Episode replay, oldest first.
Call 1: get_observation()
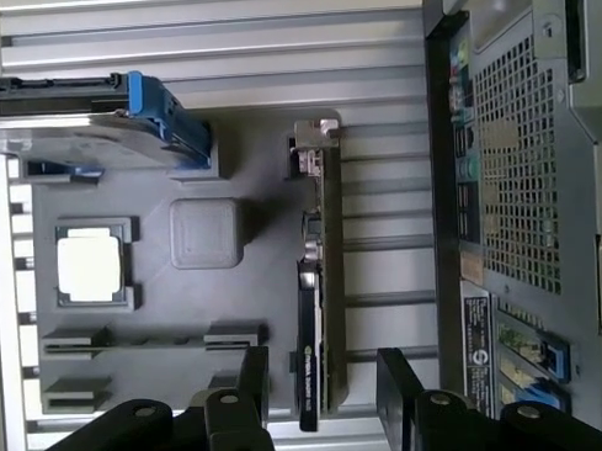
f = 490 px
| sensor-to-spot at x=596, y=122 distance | 17.6 centimetres |
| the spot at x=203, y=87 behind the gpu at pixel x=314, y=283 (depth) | 7.4 centimetres |
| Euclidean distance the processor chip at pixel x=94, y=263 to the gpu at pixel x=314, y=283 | 15.6 centimetres |
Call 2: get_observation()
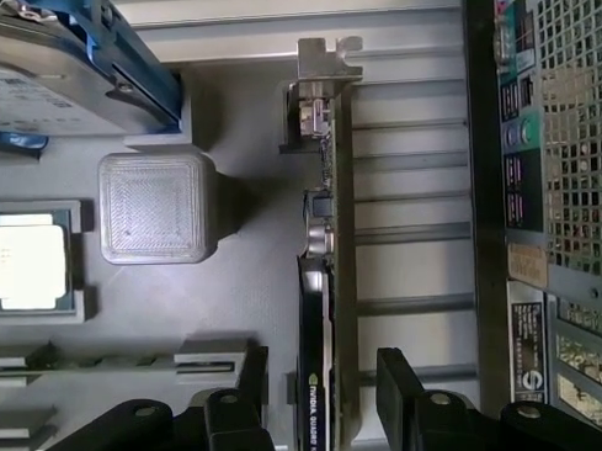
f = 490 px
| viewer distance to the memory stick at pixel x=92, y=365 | 25.2 centimetres |
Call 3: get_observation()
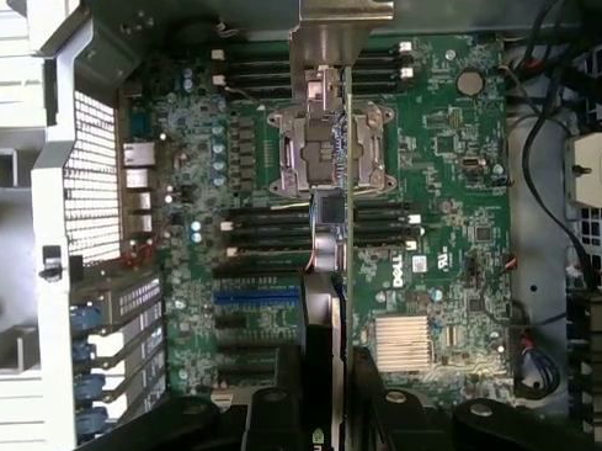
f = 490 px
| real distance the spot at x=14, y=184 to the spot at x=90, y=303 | 15.7 centimetres |
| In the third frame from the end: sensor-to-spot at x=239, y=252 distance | 20.2 centimetres |
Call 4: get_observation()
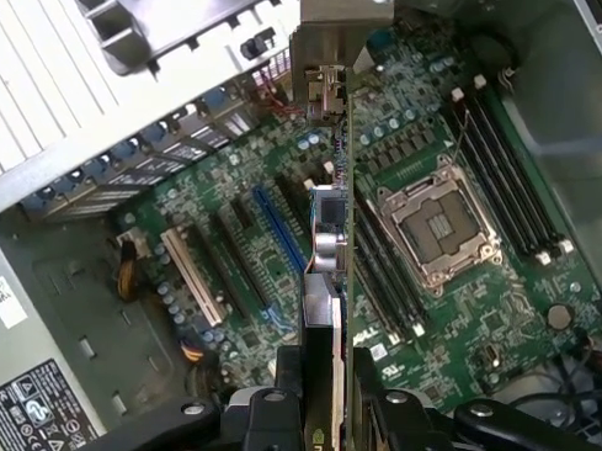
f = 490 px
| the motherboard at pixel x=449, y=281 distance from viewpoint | 40.3 centimetres |
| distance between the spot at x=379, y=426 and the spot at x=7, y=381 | 23.8 centimetres |
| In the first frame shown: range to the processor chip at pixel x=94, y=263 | 32.2 centimetres |
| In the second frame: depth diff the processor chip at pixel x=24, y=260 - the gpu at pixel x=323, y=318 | 5.6 centimetres |
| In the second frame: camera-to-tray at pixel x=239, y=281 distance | 26.3 centimetres |
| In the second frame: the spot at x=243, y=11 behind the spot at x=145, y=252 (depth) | 13.9 centimetres |
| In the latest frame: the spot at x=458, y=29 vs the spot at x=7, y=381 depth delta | 12.3 centimetres |
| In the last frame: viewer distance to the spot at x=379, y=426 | 10.8 centimetres |
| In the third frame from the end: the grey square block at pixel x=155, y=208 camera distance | 12.3 centimetres |
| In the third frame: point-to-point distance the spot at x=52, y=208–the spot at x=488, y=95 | 32.9 centimetres |
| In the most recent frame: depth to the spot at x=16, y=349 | 26.0 centimetres |
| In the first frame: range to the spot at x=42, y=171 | 30.2 centimetres |
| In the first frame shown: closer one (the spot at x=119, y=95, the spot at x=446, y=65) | the spot at x=119, y=95 |
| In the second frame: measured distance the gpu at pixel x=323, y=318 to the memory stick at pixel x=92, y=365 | 13.7 centimetres |
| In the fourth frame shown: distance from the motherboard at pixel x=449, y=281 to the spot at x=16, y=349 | 31.2 centimetres |
